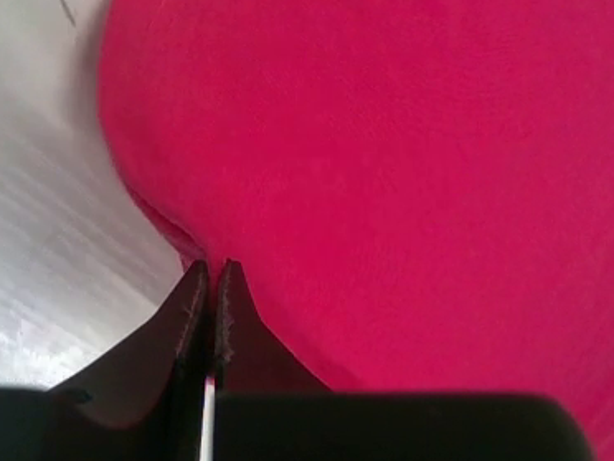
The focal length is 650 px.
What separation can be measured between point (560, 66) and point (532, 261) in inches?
3.95

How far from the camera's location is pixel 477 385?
355 mm

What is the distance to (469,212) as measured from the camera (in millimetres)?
289

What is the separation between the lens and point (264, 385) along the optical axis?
3.22 inches

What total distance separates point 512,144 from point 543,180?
0.124ft

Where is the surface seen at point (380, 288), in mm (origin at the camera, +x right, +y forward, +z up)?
(29, 273, -23)

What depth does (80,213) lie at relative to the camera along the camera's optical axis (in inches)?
7.29

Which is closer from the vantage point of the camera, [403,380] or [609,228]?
[403,380]

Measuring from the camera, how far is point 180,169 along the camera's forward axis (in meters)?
0.191

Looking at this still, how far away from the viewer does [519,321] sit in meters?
0.355

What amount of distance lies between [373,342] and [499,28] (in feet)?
0.450

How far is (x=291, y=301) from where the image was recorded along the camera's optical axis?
0.244 metres

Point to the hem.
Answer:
[210,273]

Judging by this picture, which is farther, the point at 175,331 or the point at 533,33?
the point at 533,33

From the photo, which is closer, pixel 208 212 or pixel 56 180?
pixel 56 180

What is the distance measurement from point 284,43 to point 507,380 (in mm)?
254

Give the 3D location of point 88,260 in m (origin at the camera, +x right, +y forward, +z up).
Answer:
(-0.067, 0.194, -0.009)

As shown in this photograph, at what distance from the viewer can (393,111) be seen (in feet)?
0.771
